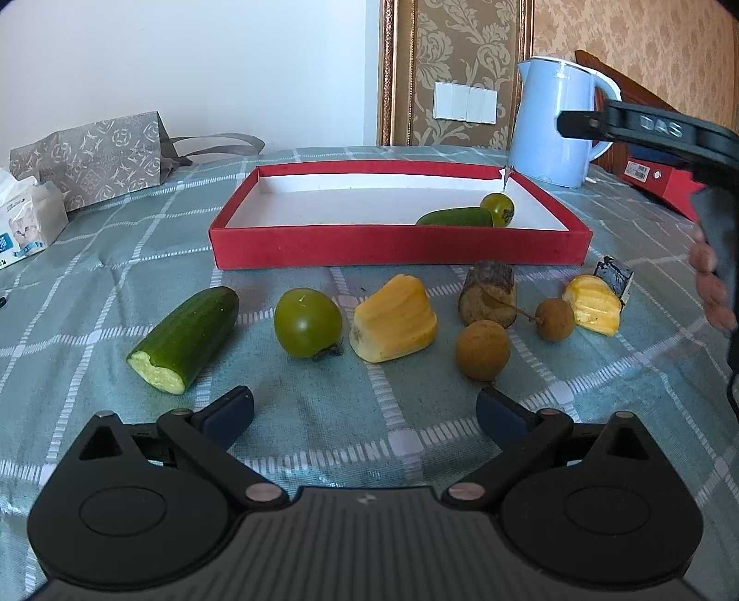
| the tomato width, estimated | 3.5 cm |
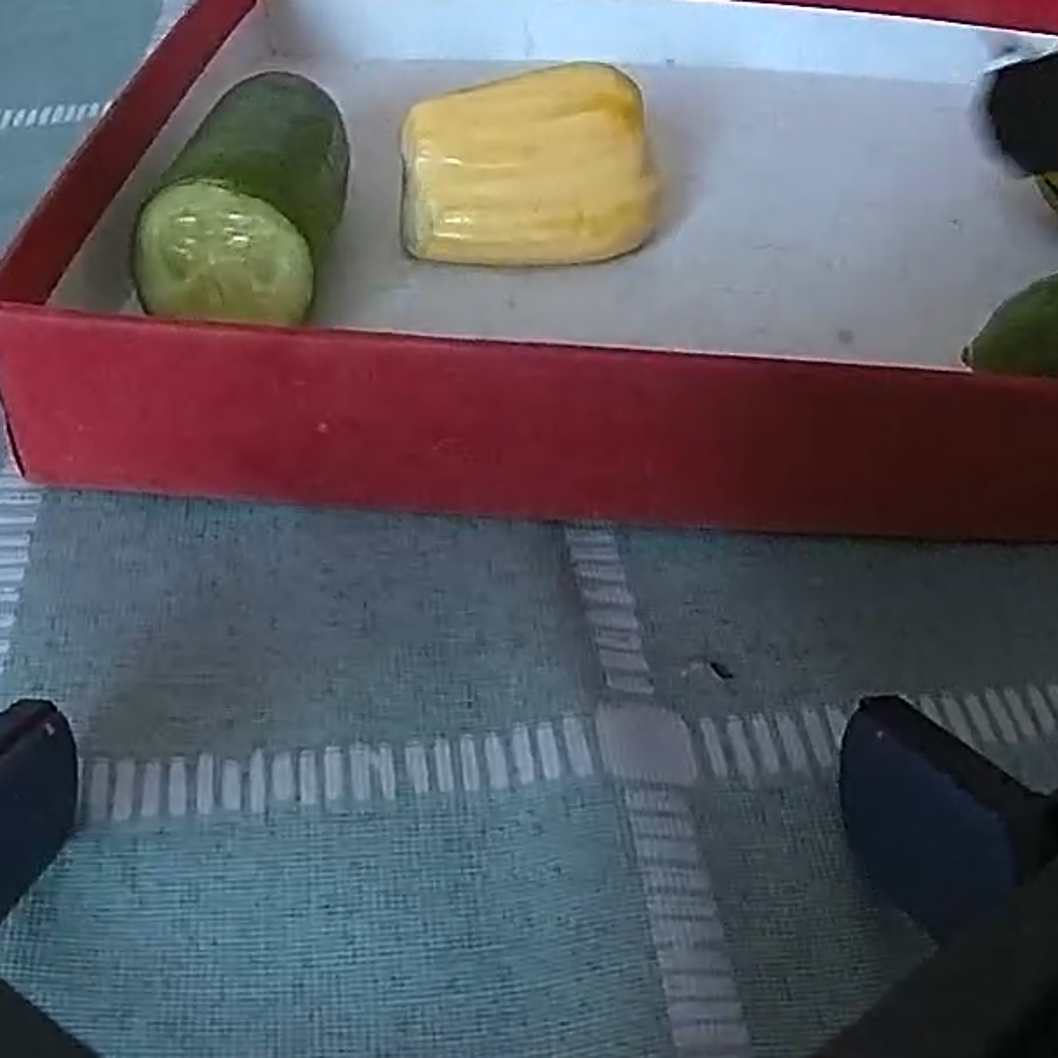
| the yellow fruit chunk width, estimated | 4.8 cm |
